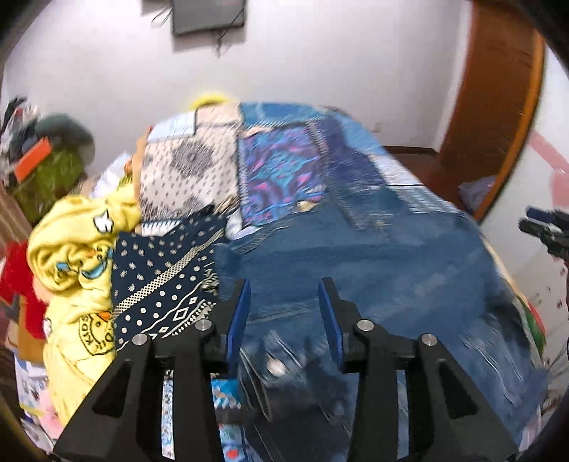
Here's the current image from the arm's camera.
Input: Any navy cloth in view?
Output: Yes
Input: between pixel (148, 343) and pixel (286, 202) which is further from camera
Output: Pixel (286, 202)
